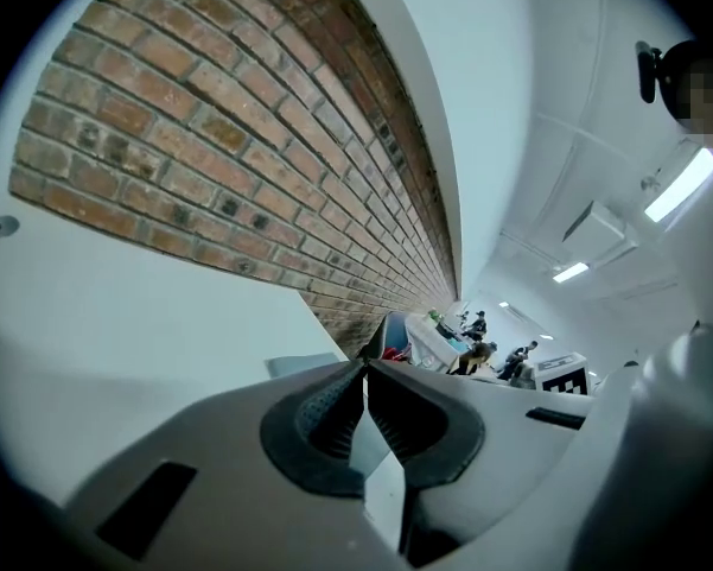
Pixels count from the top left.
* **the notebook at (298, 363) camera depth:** 30.6 centimeters
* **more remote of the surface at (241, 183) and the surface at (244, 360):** the surface at (241, 183)
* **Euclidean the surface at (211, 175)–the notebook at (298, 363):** 39.6 centimeters
